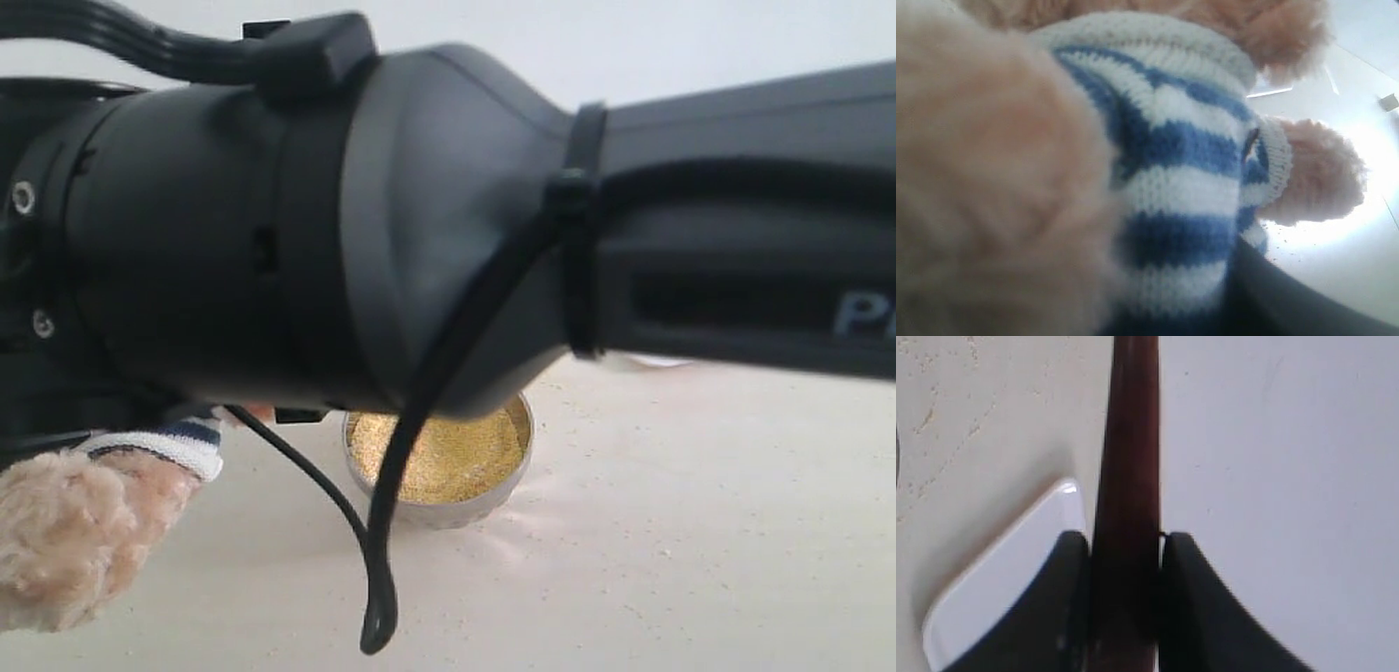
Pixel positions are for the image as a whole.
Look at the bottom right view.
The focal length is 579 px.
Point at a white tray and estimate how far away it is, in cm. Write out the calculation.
Position in the image: (1007, 574)
Opposite edges: (924, 652), (1081, 495)
Apparent span = √((1081 − 924)² + (652 − 495)²) = 222 px
Actual span ≈ 19.2 cm
Depth = focal length × actual span ÷ apparent span = 579 × 19.2 ÷ 222 = 50.1 cm
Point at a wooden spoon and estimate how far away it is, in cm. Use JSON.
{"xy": [1130, 387], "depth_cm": 11.1}
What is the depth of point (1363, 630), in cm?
55.5
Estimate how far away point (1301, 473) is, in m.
0.540
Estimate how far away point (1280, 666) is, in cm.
7.3
